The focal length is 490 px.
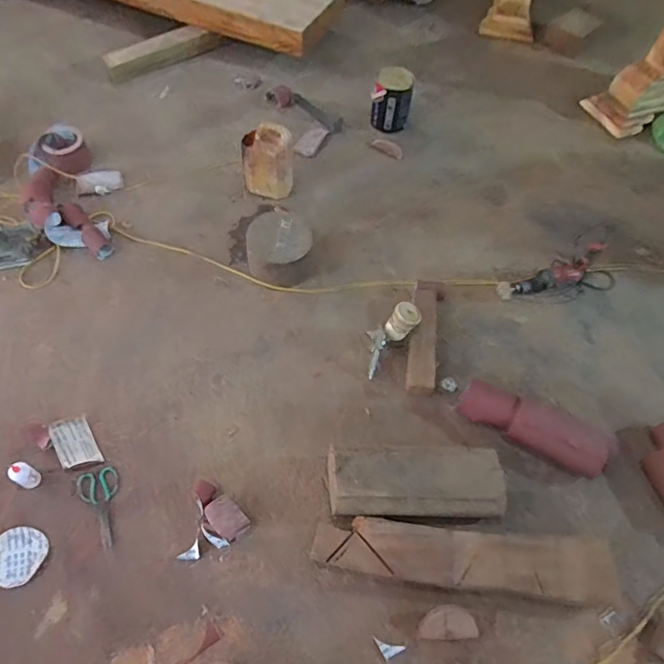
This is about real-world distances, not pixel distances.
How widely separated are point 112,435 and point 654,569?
63.76 inches

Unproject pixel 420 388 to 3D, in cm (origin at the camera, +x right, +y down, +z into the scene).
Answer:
(28.8, 19.1, 157.8)

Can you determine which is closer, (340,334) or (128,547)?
(128,547)

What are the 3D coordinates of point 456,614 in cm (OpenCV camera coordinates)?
(32.7, 74.0, 120.7)

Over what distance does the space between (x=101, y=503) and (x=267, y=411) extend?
0.549 m

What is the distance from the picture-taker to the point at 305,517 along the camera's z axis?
4.426 ft

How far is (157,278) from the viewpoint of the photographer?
1.801 metres

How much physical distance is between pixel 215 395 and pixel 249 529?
44.4 cm

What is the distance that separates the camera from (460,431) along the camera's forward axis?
1559mm

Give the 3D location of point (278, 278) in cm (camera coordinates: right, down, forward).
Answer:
(-18.8, -17.7, 174.8)

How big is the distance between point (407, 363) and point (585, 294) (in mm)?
763

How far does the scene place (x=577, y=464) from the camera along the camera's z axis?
146.7 centimetres

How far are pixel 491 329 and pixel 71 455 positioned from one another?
1441 mm

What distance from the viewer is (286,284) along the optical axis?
1754 mm

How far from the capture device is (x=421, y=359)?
1.615 m

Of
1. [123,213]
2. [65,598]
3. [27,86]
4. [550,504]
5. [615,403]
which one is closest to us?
[65,598]

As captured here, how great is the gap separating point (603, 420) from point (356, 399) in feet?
2.795

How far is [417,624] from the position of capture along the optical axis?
120.0 cm

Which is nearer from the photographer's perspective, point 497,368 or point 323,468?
point 323,468

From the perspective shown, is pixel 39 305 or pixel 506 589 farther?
pixel 39 305

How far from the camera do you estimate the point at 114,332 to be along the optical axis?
1.650 metres

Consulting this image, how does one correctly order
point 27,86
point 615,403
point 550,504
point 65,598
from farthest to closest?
1. point 27,86
2. point 615,403
3. point 550,504
4. point 65,598

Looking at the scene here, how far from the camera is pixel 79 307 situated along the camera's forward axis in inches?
67.29
